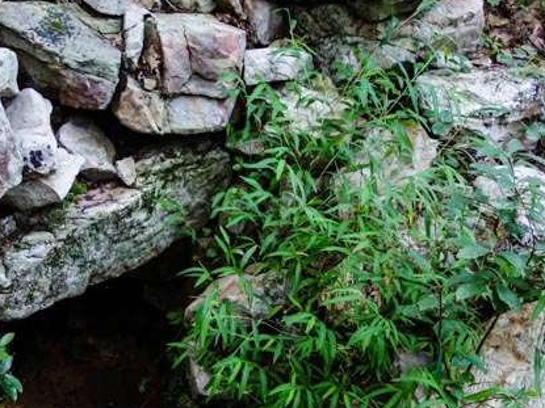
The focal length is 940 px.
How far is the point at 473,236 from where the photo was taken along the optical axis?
3.74 m

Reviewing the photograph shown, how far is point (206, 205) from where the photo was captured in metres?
4.56

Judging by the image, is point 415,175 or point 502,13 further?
point 502,13

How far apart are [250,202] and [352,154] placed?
19.3 inches

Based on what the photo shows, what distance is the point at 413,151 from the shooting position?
13.7 feet

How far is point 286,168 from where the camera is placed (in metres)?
4.05

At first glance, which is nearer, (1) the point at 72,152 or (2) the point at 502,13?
(1) the point at 72,152

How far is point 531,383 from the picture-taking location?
356cm

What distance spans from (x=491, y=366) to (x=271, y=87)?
1.65m

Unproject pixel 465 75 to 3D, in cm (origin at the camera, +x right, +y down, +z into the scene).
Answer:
(90, -61, 471)

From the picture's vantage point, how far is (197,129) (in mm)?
4340

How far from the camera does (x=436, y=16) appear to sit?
4.73m

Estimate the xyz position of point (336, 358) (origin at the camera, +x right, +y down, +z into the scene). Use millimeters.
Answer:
(251, 623, 3853)

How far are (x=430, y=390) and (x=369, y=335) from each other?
0.32 meters

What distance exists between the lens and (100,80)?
407 centimetres

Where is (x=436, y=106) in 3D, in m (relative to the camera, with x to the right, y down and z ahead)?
(0.70, -0.42, 4.31)

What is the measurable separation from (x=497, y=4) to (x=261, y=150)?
1994mm

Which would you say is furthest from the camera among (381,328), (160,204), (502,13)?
(502,13)

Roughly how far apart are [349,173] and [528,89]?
1086mm

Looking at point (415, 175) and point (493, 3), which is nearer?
point (415, 175)

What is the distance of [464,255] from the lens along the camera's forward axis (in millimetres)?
3536

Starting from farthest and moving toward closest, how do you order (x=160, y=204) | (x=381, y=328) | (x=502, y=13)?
(x=502, y=13) → (x=160, y=204) → (x=381, y=328)

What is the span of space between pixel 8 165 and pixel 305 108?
4.53ft
